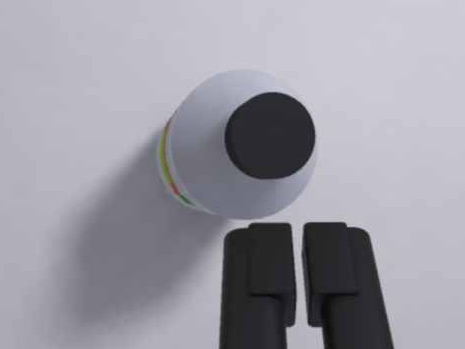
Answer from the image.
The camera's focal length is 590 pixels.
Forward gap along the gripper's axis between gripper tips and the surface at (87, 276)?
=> around 11.5 cm
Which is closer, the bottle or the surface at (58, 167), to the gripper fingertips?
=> the bottle
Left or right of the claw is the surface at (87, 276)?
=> left
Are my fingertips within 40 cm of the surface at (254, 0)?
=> yes
